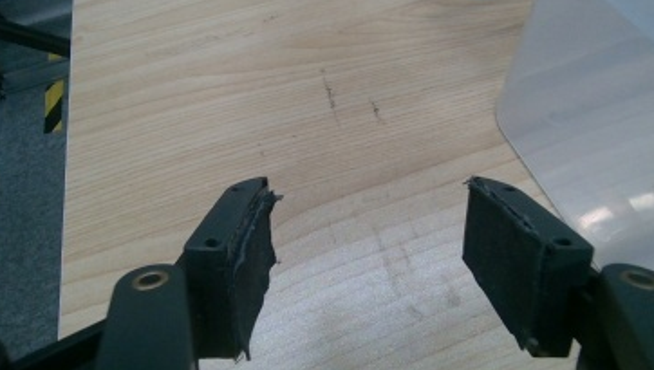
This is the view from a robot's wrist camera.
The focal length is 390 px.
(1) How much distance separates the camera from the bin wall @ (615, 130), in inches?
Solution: 4.9
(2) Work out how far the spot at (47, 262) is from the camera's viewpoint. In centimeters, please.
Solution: 86.0
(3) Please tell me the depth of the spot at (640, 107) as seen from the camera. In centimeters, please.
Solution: 11.2
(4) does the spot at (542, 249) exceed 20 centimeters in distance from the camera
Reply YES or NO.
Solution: NO
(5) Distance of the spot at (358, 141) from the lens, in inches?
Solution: 7.8
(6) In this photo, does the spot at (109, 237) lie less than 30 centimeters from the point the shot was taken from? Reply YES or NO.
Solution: YES
